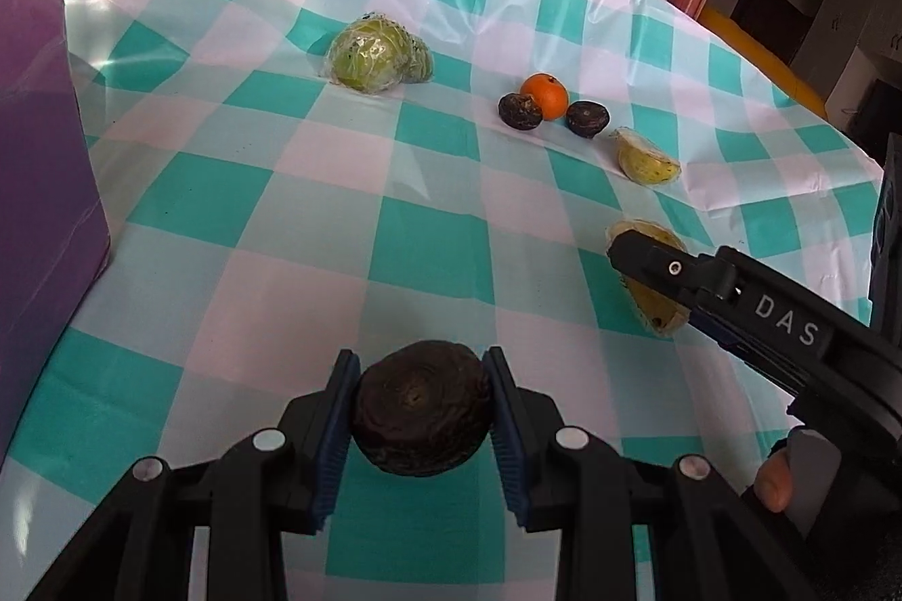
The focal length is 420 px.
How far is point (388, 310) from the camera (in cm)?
16.3
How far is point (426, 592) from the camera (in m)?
0.09
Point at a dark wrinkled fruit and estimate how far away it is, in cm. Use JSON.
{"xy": [422, 417], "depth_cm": 9.5}
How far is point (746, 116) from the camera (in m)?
0.36
